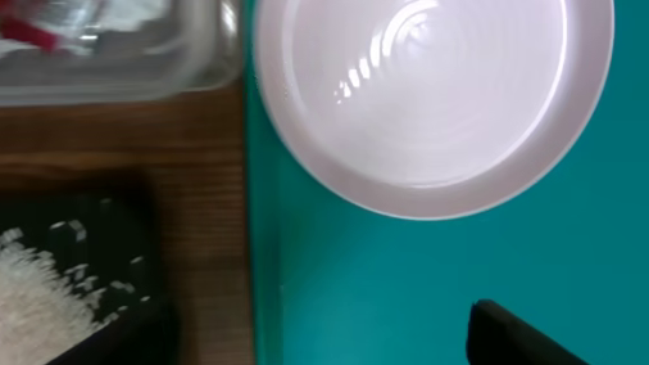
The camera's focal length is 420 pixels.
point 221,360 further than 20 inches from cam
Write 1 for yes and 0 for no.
0
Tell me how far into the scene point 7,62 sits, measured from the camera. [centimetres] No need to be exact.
~20 centimetres
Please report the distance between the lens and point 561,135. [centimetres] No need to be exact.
~24 centimetres
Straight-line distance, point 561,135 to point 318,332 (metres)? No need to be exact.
~0.19 metres
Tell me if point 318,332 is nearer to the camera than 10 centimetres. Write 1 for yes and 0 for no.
0
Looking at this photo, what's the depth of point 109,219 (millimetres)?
~240 millimetres
